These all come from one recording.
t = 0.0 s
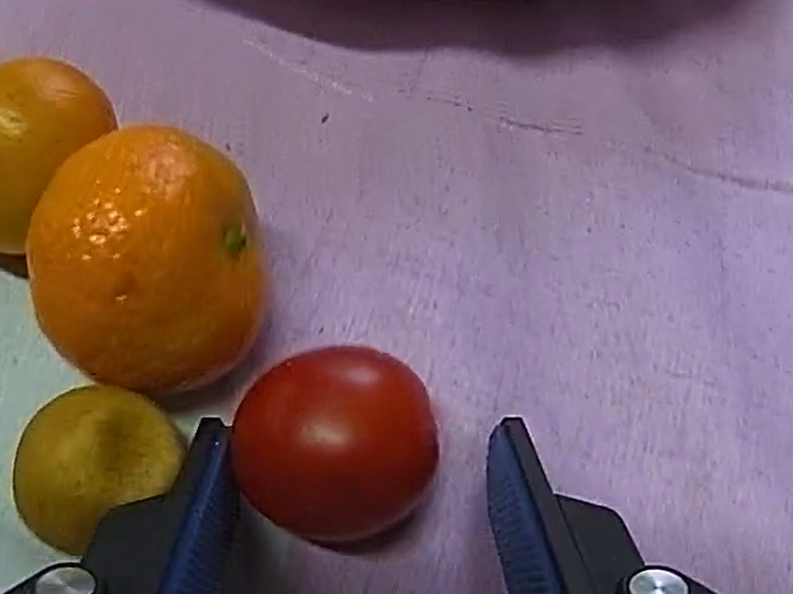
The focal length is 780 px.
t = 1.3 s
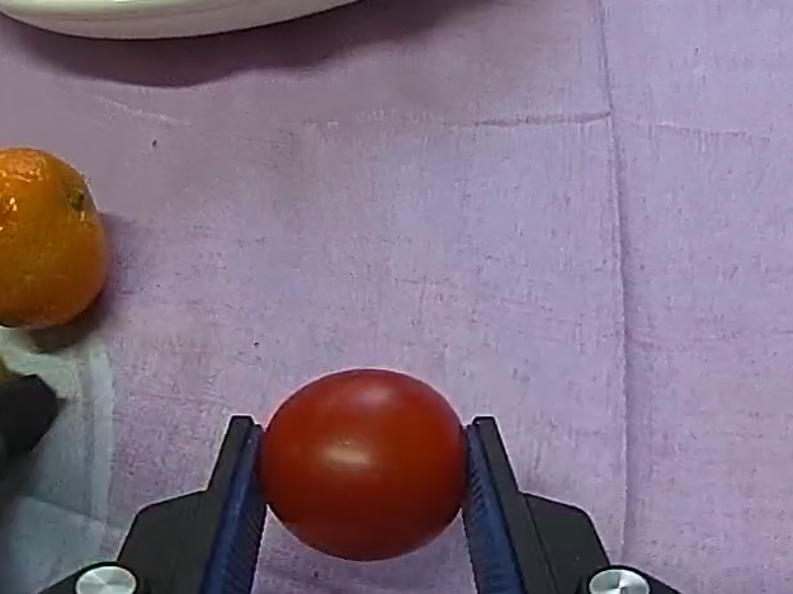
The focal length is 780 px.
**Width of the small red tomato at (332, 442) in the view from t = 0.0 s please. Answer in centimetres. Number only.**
3.0

